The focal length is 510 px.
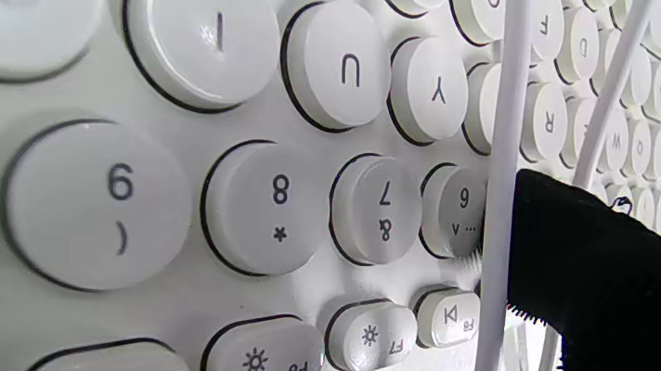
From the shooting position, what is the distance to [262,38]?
0.227ft

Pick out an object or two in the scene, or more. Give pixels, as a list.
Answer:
- thin white cable (498, 188)

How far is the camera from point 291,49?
0.244ft

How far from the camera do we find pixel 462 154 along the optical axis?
10.0 cm

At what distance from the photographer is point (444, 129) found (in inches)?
3.60
